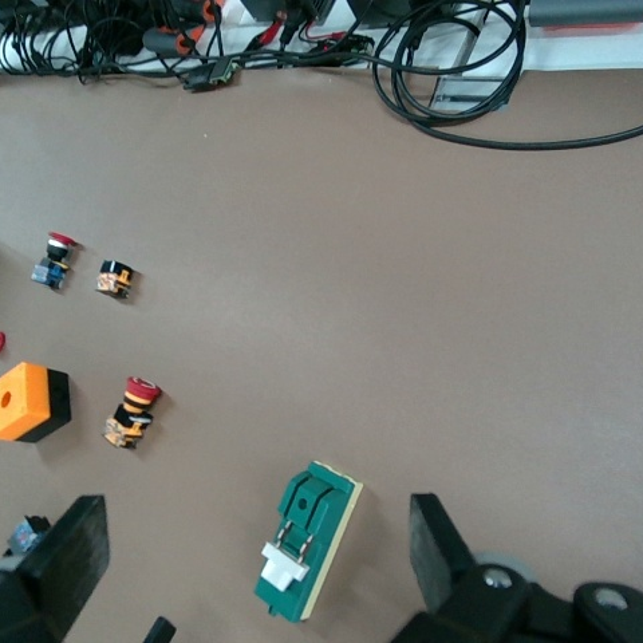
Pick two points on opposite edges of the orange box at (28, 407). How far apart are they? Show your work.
Real size: about 10.1 cm
Edge pixels: (28, 363), (28, 441)
Size in the image = 441 - 363 = 78 px
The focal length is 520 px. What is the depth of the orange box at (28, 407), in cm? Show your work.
Depth = focal length * real size / size in the image = 520 * 10.1 / 78 = 67.3 cm
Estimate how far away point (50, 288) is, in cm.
77.7
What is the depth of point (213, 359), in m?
0.568
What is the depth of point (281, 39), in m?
0.657
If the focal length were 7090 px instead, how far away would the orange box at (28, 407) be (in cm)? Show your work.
Depth = focal length * real size / size in the image = 7090 * 10.1 / 78 = 918.1 cm
